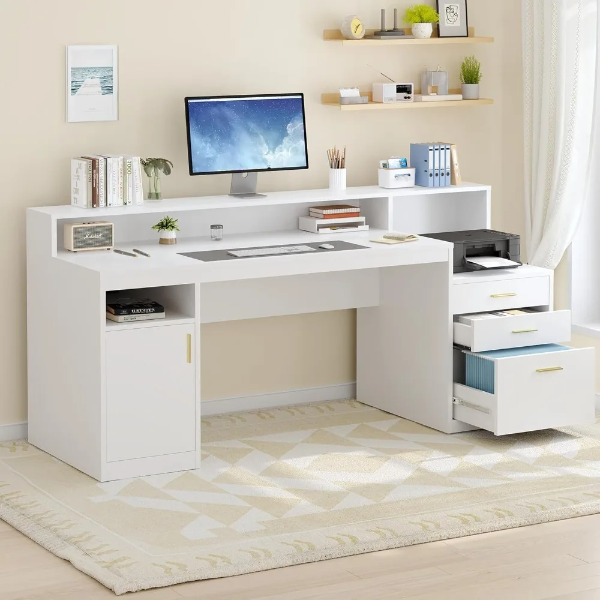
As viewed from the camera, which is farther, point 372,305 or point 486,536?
point 372,305

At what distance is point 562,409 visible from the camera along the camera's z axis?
21.7 ft

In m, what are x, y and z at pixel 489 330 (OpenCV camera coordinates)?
(0.70, 0.11, 6.57)

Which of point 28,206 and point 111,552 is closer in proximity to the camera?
point 111,552

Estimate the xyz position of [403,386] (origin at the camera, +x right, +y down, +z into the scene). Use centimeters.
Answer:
(42, 35, 717)

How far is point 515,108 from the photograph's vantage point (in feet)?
26.0

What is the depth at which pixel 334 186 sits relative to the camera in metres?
7.20

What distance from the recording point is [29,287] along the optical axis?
256 inches

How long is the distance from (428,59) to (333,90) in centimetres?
53

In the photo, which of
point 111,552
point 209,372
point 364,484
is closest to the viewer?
point 111,552

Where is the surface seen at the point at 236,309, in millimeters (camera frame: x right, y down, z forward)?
(-250, 39, 6992)

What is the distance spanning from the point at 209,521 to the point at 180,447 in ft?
2.49

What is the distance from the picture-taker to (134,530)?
5229mm

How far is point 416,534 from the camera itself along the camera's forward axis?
5.19 meters

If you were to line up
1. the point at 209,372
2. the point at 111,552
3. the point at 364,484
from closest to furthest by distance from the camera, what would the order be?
the point at 111,552 < the point at 364,484 < the point at 209,372

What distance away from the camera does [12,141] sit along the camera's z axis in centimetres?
645

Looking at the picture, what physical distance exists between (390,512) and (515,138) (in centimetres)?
291

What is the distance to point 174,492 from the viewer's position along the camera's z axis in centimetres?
576

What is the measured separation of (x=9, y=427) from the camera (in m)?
6.68

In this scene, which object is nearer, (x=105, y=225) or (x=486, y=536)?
(x=486, y=536)

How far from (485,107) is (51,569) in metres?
3.77

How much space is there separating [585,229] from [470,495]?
87.9 inches

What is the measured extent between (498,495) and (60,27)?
2.35m
